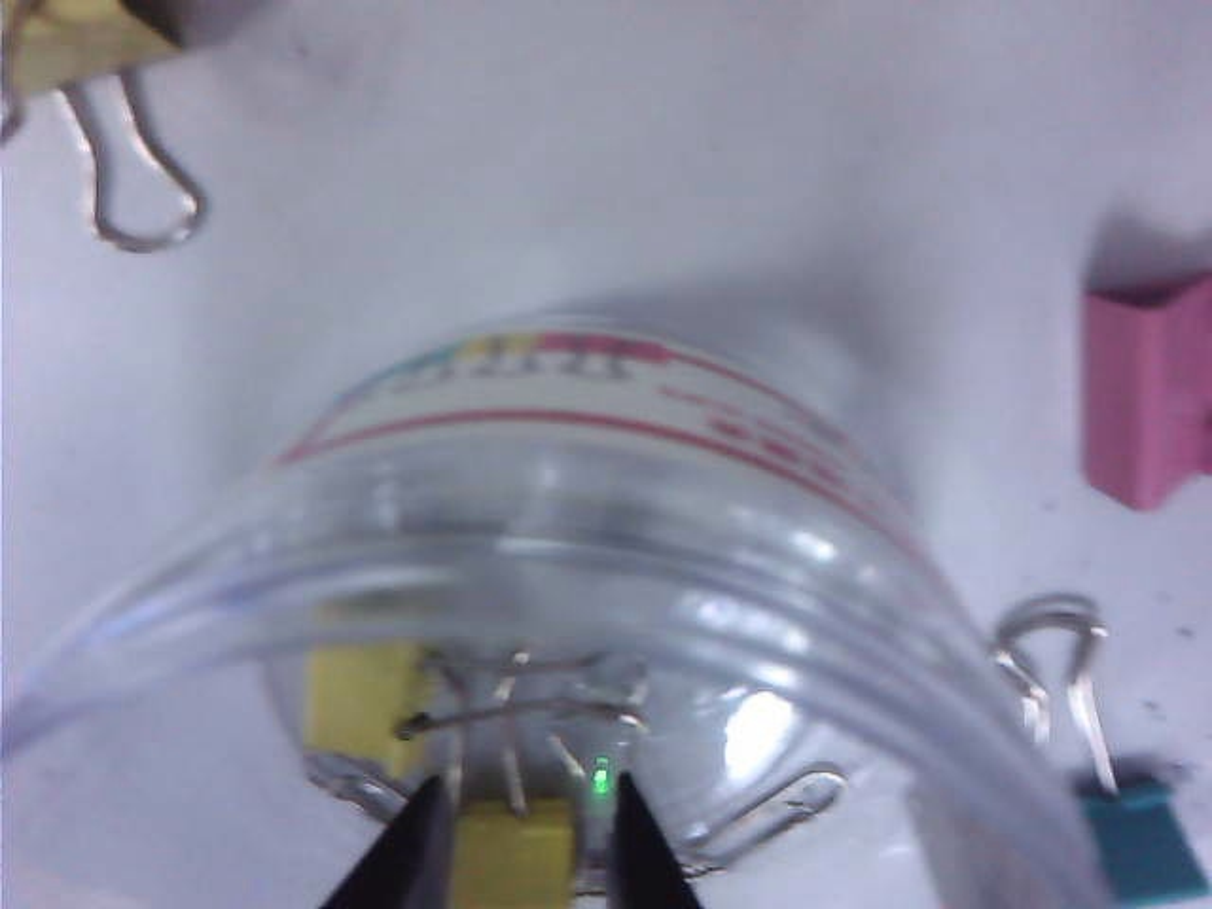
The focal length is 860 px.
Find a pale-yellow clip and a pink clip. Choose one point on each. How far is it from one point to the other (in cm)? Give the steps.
Pale-yellow clip: pixel (516, 845), depth ≈ 13.2 cm
Pink clip: pixel (1156, 387), depth ≈ 9.9 cm
Gap across the image ≈ 10.3 cm
Depth gap = 13.2 - 9.9 = 3.3 cm
Distance = √(gap across the image² + depth gap²) = √(10.3² + 3.3²) = 10.8 cm
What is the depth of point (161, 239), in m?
0.108
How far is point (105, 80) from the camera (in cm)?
10.1
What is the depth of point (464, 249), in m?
0.107
